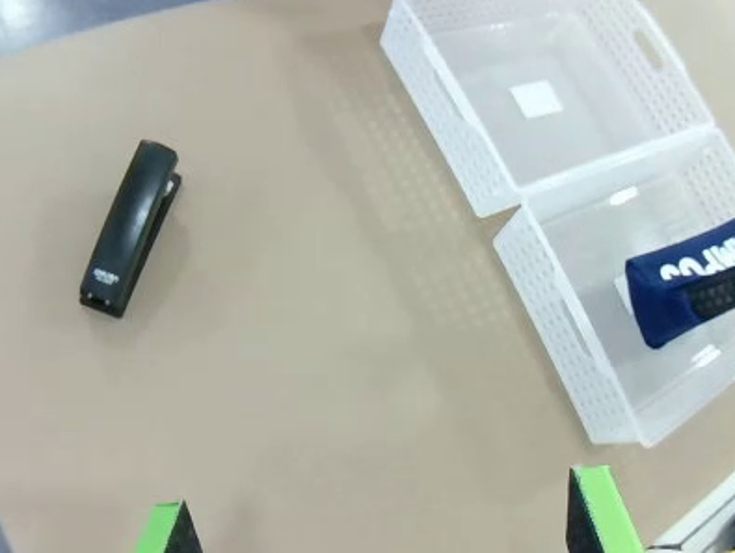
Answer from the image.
1. I need to know which is nearer the camera, pixel (192, 438) or pixel (466, 419).
That would be pixel (192, 438).
2. I need to know which is nearer the camera, pixel (261, 449) or pixel (406, 278).
That would be pixel (261, 449).
3. Straight-line distance, pixel (670, 423) to pixel (97, 248)?
I get 0.441 m.
4. What is the Euclidean distance between pixel (261, 449) and pixel (706, 293)?
My estimate is 0.353 m.
5. Based on this photo, what's the distance between pixel (466, 419) and pixel (192, 438)?
Roughly 0.207 m.
6. Pixel (706, 293) is how far from the camera?
Depth: 0.477 m.
7. Can you tell how far pixel (670, 423) is from the camera?
Close to 0.482 m.
8. I'd like the distance from the camera to pixel (97, 248).
Roughly 0.424 m.
